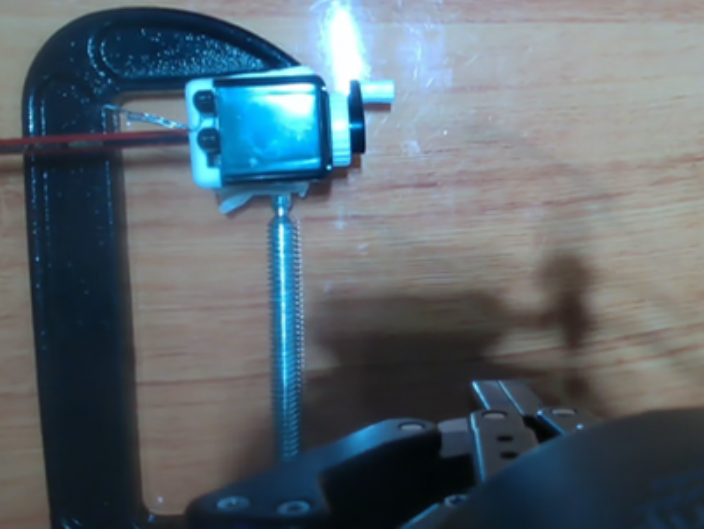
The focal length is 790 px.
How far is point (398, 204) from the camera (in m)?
0.413
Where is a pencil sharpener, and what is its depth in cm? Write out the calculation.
Location: (277, 128)
Endpoints: (191, 132), (364, 121)
Size in the image = √((364 − 191)² + (132 − 121)²) = 173 px
Physical size ≈ 7.7 cm
Distance from the camera = focal length × physical size ÷ size in the image = 790 × 7.7 ÷ 173 = 35.2 cm
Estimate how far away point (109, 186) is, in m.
0.399
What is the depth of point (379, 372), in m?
0.418
